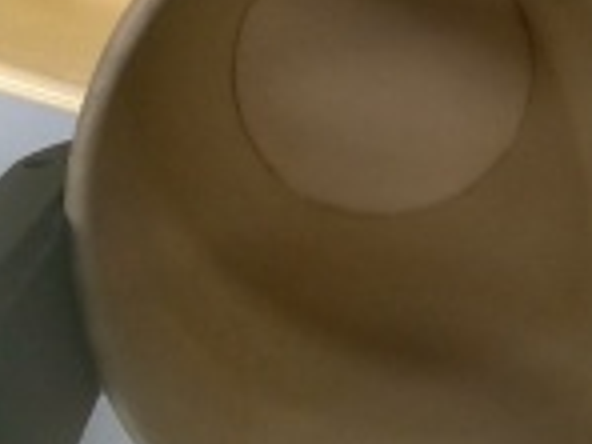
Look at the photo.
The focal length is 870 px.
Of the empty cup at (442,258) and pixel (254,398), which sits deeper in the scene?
empty cup at (442,258)
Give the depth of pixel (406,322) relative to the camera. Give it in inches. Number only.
4.9
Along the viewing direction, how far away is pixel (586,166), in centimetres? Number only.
11.9
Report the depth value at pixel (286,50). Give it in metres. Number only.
0.151
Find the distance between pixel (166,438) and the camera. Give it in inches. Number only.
3.3
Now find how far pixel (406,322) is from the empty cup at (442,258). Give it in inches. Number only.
0.8
